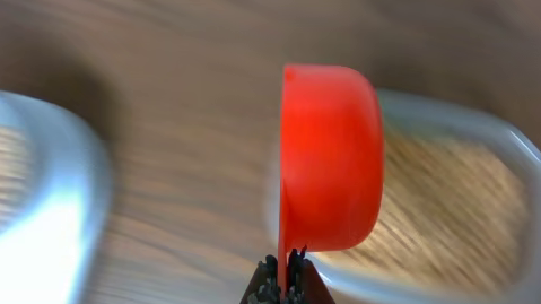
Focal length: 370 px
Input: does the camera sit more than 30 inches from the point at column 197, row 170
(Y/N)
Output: N
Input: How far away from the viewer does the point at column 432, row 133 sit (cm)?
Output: I'd estimate 24 centimetres.
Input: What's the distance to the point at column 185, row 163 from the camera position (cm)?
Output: Maybe 29 centimetres.
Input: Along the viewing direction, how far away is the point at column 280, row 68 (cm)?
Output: About 31 centimetres from the camera.
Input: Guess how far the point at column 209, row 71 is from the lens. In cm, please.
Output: Roughly 31 centimetres from the viewpoint.
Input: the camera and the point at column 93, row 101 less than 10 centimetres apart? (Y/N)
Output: N
